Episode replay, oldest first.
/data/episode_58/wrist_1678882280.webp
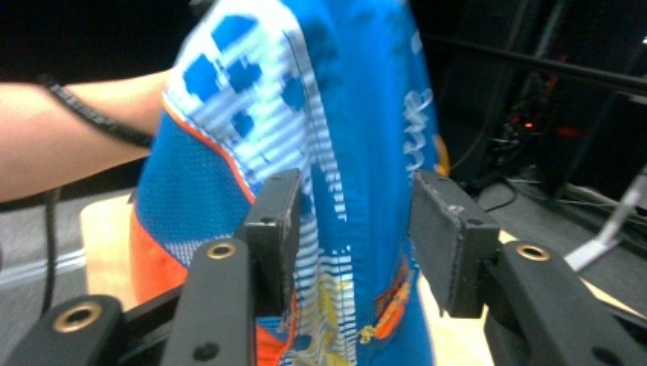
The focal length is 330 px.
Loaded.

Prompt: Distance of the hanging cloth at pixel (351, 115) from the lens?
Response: 13.1cm.

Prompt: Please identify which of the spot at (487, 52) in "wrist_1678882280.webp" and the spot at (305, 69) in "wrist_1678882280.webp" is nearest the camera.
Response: The spot at (305, 69) in "wrist_1678882280.webp".

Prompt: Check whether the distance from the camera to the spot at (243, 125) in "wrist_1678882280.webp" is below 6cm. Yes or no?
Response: No.

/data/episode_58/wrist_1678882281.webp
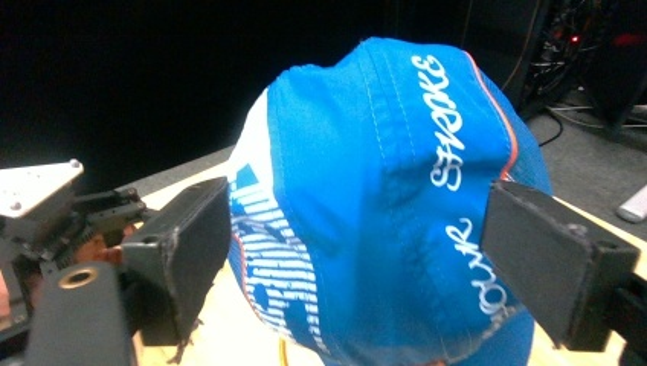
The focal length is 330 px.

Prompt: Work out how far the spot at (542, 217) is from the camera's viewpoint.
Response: 7.4cm.

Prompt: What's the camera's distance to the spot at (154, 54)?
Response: 105.6cm.

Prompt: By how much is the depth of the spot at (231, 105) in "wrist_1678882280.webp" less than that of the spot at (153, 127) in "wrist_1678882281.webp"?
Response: 106.7cm.

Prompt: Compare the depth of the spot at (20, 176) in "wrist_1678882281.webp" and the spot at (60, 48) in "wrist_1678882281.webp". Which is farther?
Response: The spot at (60, 48) in "wrist_1678882281.webp".

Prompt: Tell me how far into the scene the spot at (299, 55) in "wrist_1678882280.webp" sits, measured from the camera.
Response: 12.0cm.

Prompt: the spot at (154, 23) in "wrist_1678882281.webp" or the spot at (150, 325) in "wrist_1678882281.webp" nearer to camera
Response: The spot at (150, 325) in "wrist_1678882281.webp".

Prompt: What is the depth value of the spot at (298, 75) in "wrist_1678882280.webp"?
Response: 12.1cm.

